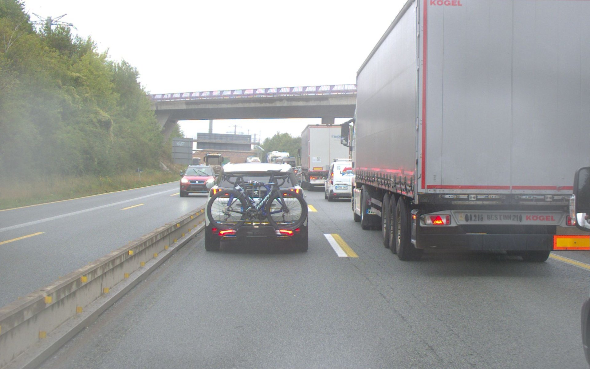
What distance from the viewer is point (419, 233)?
1411 centimetres

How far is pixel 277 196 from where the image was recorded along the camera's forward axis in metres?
16.9

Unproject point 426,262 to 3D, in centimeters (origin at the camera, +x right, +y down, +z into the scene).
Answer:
(178, 108, 1406)

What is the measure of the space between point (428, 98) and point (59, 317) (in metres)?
7.08

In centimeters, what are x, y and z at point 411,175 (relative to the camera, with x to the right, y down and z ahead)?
(181, -8, 1619)

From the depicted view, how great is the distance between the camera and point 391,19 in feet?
46.4

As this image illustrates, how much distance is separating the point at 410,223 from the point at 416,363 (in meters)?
9.16

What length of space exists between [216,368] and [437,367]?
5.50 feet

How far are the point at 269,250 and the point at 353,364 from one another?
29.3 ft

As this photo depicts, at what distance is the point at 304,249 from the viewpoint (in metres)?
18.3

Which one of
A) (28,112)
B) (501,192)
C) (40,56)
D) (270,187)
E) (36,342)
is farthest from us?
(40,56)

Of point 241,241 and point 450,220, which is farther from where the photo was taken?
point 241,241

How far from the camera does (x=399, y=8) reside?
14.0 m

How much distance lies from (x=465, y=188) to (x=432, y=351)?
5.47 m

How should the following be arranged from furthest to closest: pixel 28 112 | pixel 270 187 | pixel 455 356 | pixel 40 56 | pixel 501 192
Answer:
pixel 40 56 > pixel 28 112 > pixel 270 187 > pixel 501 192 > pixel 455 356

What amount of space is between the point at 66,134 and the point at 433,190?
5003cm

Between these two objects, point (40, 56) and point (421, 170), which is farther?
point (40, 56)

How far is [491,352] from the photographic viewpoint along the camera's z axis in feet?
28.9

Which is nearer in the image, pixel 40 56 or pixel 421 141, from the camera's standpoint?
pixel 421 141

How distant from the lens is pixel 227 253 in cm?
1705

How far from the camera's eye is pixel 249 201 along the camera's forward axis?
1714 cm

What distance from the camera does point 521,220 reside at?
1413 cm

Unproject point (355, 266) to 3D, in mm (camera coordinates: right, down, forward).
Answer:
(952, 1299, 16049)
